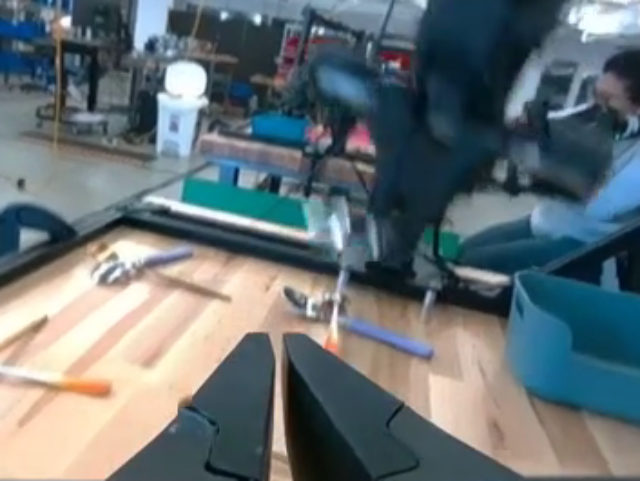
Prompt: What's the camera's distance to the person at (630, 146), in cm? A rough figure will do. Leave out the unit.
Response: 179

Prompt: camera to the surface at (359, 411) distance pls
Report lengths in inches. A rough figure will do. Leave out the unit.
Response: 3

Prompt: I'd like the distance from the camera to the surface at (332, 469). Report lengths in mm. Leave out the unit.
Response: 73

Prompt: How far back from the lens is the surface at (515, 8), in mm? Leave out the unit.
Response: 339

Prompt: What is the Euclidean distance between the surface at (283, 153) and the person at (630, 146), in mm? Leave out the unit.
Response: 968

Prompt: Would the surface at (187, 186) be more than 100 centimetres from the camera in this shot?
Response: yes

